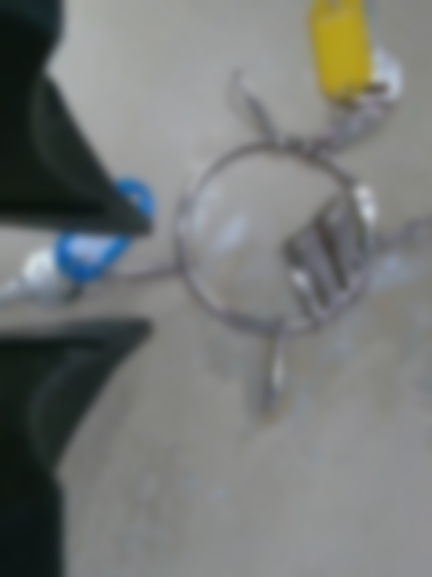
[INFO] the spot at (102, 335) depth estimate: 3.9 inches
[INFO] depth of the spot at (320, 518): 7.9 inches
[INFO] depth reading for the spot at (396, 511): 8.0 inches
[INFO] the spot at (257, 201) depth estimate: 8.0 inches
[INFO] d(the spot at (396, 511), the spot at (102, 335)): 6.6 inches
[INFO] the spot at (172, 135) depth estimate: 7.9 inches
